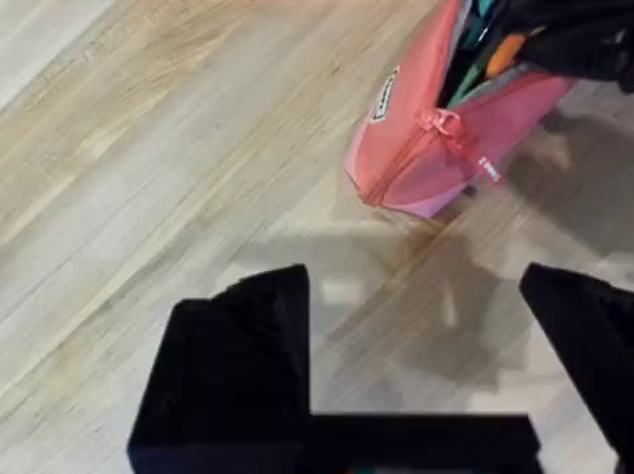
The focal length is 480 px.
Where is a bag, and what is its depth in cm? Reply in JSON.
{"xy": [425, 146], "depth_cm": 27.7}
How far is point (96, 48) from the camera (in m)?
0.398
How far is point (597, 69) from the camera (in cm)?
25.0
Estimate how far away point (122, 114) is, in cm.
39.1
